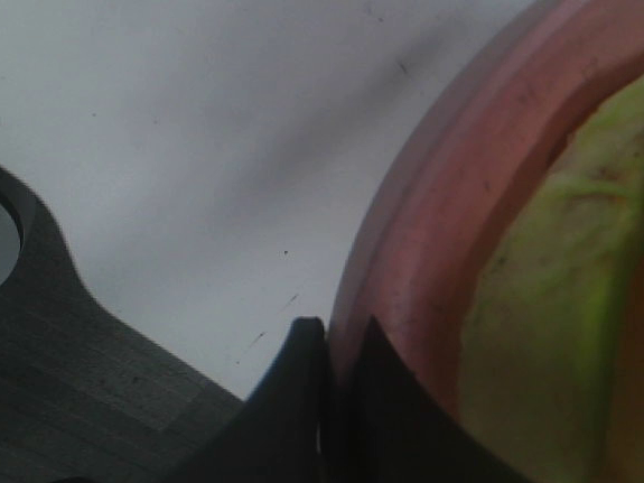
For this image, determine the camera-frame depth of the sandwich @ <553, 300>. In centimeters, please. 13.2 centimeters
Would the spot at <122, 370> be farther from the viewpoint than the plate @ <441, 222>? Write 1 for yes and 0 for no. 1
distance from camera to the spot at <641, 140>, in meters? 0.125 meters
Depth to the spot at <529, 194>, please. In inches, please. 4.8 inches
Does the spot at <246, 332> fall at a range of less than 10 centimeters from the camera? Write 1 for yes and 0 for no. 0
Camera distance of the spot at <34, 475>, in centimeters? 108.1 centimeters
